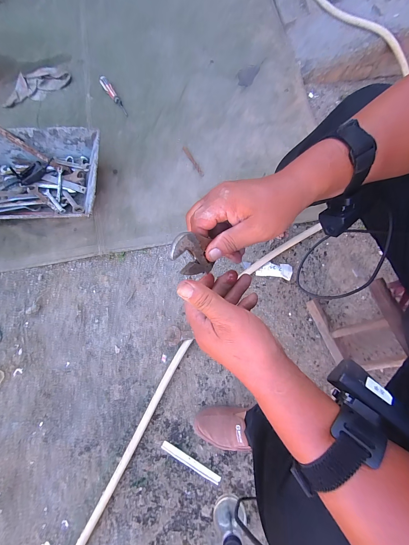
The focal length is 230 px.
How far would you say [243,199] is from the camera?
23.0 cm

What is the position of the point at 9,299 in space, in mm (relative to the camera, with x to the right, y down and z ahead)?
(-596, 83, 707)

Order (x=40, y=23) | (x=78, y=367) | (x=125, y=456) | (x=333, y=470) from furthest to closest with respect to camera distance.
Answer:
1. (x=40, y=23)
2. (x=78, y=367)
3. (x=125, y=456)
4. (x=333, y=470)

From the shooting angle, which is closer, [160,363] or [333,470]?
[333,470]

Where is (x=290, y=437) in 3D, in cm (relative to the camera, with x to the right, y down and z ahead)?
(7.4, 14.2, 19.9)

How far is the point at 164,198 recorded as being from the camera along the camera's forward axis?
0.776 metres

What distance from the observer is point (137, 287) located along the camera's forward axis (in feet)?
2.404

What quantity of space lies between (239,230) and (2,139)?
2.952 feet

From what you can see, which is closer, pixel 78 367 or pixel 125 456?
pixel 125 456

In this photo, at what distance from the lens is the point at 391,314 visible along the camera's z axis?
0.407 m

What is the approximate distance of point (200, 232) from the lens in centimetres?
25.1

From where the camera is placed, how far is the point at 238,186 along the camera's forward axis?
0.231 metres

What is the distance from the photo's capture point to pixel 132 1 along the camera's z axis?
34.71 inches

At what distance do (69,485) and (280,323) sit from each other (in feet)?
2.332

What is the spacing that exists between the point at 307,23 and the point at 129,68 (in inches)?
28.09

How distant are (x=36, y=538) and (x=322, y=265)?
3.501ft

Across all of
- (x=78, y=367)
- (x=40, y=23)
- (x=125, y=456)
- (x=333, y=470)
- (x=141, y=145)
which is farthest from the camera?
(x=40, y=23)

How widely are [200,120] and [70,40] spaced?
1.960 ft

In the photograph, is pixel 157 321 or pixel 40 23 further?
pixel 40 23

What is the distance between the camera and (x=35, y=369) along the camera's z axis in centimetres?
66.4

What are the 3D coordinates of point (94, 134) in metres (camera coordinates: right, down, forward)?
(-0.344, -0.432, 0.725)

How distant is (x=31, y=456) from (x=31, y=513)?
4.91 inches

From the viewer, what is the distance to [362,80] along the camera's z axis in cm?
91.9
